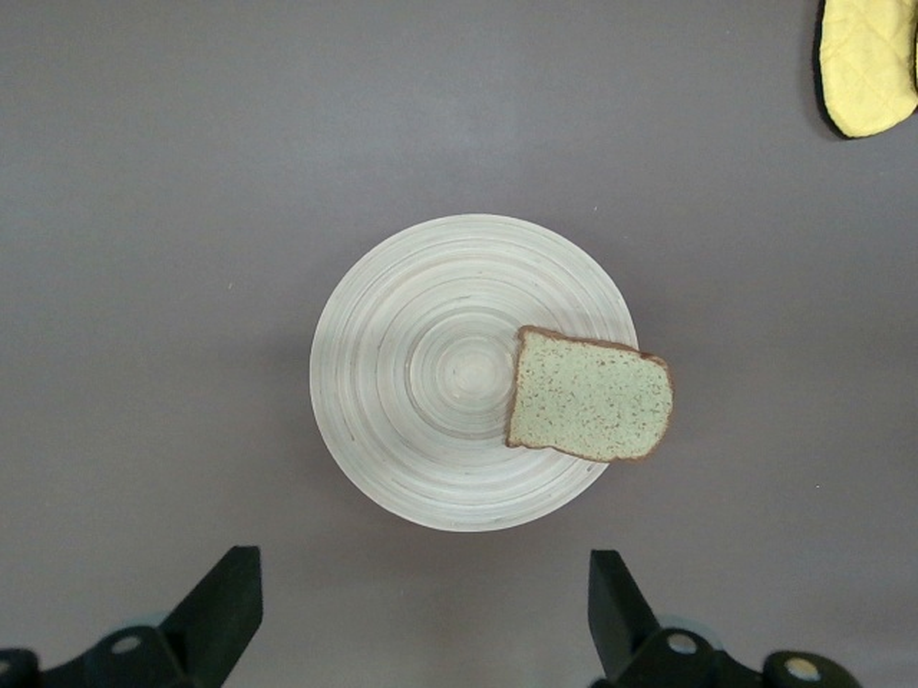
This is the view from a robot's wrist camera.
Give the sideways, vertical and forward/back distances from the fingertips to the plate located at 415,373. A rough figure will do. left: 4 centimetres / up: 1 centimetre / forward: 37 centimetres
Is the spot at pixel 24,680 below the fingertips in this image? yes
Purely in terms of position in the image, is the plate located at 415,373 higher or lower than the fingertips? higher
